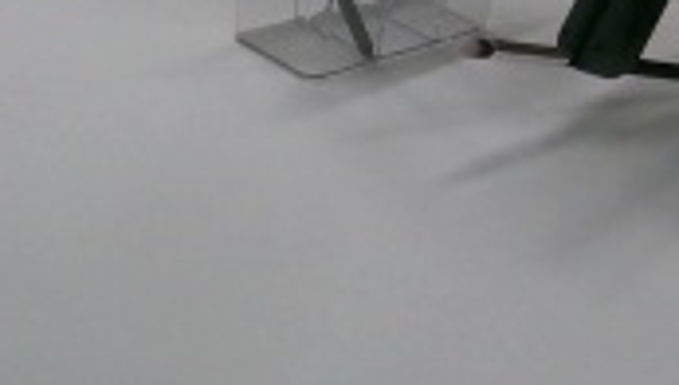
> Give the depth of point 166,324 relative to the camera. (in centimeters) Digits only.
24.0
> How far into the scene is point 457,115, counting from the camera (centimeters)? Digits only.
37.1
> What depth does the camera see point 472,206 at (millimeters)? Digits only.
314
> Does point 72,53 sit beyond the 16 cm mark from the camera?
yes
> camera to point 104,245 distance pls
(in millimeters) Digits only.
265
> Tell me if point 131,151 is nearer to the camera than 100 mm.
no
